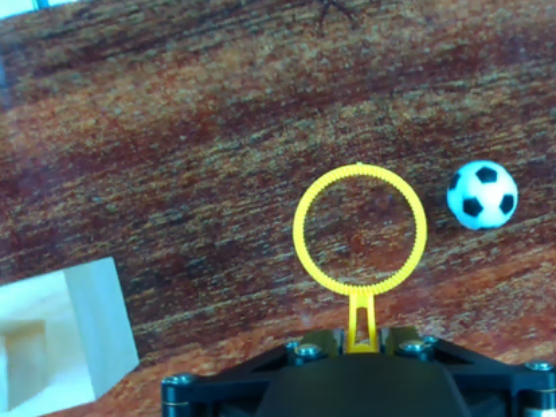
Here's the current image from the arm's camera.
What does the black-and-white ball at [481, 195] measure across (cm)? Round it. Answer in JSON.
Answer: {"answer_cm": 3}
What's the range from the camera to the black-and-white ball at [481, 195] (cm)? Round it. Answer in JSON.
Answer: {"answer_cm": 29}
